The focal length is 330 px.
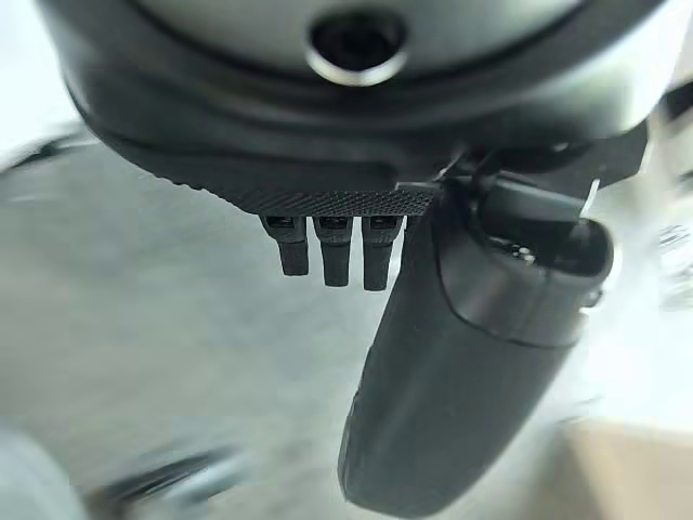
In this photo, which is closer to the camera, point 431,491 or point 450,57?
point 450,57

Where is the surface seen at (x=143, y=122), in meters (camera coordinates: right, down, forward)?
(-0.038, -0.026, 0.058)

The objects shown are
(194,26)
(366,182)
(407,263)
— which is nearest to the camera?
(194,26)

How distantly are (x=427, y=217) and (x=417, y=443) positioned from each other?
0.06m

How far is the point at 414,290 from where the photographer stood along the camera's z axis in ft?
0.30

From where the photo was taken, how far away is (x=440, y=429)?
0.278ft

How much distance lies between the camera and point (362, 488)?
140 millimetres

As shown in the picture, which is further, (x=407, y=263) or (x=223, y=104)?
(x=407, y=263)

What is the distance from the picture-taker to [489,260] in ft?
0.25

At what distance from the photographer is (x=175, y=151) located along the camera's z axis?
6.3 centimetres

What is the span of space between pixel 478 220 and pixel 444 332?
0.03 m

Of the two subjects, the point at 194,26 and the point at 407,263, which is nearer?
the point at 194,26

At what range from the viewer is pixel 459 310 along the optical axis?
3.22 inches

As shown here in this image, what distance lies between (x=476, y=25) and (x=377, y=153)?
2.3 cm

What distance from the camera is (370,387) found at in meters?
0.10

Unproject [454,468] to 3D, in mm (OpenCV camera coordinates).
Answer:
(35, 74, 125)

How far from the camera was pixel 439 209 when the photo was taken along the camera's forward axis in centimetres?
8.4

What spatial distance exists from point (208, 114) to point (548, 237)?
7.2cm

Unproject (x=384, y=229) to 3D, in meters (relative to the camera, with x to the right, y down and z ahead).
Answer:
(0.009, -0.018, 0.133)

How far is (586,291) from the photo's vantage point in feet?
0.23

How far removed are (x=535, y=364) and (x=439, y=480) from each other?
77mm

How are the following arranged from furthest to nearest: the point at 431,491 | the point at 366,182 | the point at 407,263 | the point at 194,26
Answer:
the point at 431,491 → the point at 407,263 → the point at 366,182 → the point at 194,26

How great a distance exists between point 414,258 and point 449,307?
1.7 cm
